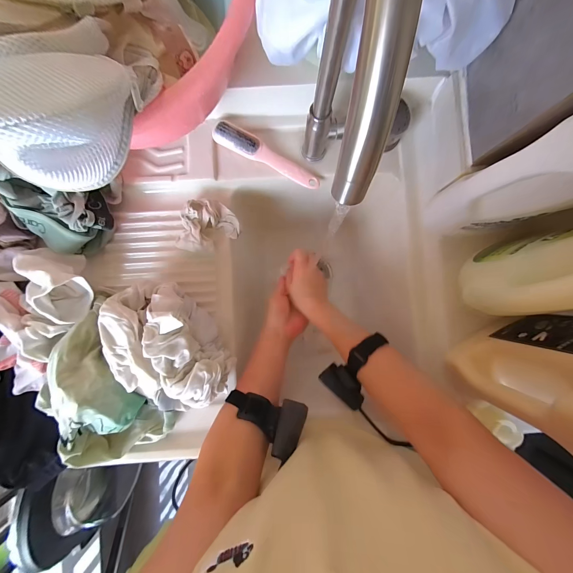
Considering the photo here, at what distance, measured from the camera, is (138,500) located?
106.7 centimetres

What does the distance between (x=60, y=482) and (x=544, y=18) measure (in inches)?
50.70

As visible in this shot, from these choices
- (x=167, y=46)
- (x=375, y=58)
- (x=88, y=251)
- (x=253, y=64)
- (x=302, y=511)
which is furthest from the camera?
(x=88, y=251)

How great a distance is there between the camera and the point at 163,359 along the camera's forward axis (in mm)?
342

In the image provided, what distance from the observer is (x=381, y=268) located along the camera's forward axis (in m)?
0.531

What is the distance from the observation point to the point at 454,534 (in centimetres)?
19.8

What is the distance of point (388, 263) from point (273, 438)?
14.06 inches

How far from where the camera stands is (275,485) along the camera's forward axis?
25.7 cm

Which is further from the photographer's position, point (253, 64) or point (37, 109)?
point (253, 64)

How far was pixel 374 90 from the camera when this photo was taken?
0.123m

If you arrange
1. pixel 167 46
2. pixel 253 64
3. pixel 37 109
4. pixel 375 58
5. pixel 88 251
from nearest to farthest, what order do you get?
pixel 375 58, pixel 37 109, pixel 167 46, pixel 253 64, pixel 88 251

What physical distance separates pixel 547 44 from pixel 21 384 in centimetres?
78.0

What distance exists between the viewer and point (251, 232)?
0.590 meters

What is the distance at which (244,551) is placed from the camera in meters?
0.191

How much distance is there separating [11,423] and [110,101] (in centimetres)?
50.3

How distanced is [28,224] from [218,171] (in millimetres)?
288

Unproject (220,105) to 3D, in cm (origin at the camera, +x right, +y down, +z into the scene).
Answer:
(-10.6, -29.0, 43.0)

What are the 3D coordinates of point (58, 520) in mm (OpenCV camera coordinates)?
(-641, 659, 758)

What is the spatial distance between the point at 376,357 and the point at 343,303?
275 mm

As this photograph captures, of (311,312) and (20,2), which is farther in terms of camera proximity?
(311,312)

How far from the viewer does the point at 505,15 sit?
0.286 m

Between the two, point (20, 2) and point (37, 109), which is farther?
point (20, 2)

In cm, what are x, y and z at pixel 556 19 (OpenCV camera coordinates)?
(25.5, -25.2, 25.4)
